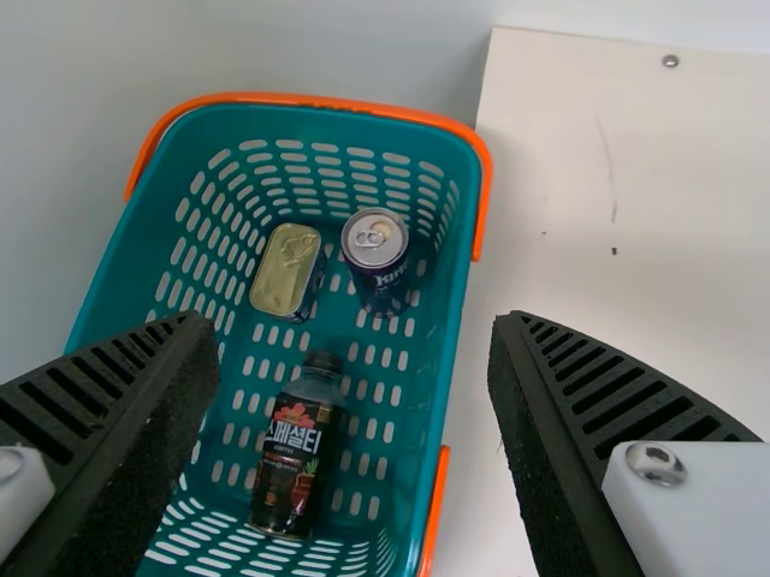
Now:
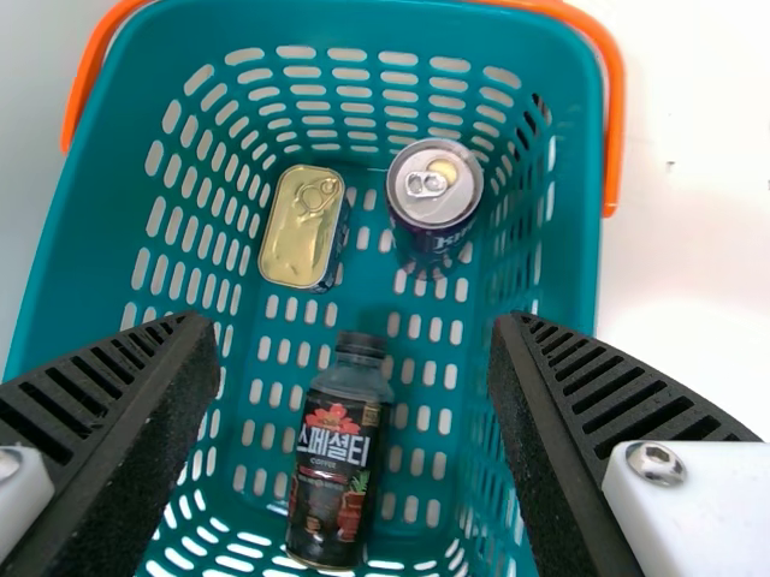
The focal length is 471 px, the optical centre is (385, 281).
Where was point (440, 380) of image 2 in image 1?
[387, 398]
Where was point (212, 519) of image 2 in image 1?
[191, 499]
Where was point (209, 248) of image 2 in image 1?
[213, 279]
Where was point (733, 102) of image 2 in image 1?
[589, 194]
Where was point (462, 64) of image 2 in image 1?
[404, 158]
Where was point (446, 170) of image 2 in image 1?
[384, 228]
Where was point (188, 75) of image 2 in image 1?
[212, 155]
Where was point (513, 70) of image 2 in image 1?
[437, 164]
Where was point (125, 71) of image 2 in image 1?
[171, 152]
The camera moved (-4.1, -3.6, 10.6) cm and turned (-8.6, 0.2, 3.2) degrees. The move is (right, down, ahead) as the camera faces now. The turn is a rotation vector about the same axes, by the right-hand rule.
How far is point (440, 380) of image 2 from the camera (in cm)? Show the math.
Same point in image 1: (387, 398)
Lens distortion: small
Without the rotation = (387, 398) rotated by (8.6, -0.2, -3.2) degrees = (390, 325)
Disparity in y = 325 − 380 = -55 px
Pixels from centre = 325 − 281 = 44 px
Depth = (focal length × move down − pixels from centre × move ahead) / disparity = (471 × (-3.6) − 44 × 10.6) / (-55) = (-1695.6 − 466.4) / (-55) = -2162 / (-55) = 39.3 cm
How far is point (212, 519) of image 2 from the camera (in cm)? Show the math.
Same point in image 1: (191, 499)
Lens distortion: small
Without the rotation = (191, 499) rotated by (8.6, -0.2, -3.2) degrees = (210, 428)
Disparity in y = 428 − 519 = -91 px
Pixels from centre = 428 − 281 = 147 px
Depth = (focal length × move down − pixels from centre × move ahead) / disparity = (471 × (-3.6) − 147 × 10.6) / (-91) = (-1695.6 − 1558.2) / (-91) = -3253.8 / (-91) = 35.8 cm
